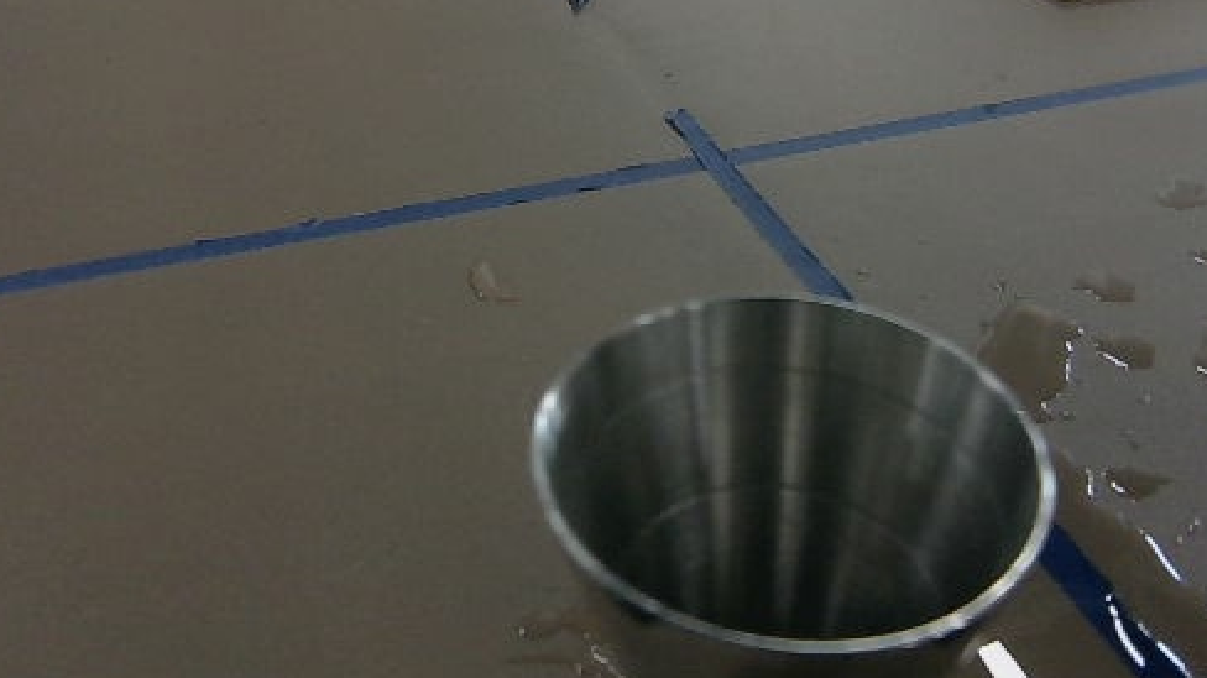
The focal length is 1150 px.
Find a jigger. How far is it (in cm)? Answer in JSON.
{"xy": [797, 496], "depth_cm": 14.9}
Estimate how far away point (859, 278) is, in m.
0.338
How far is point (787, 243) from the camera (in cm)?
35.3
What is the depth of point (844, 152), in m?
0.407
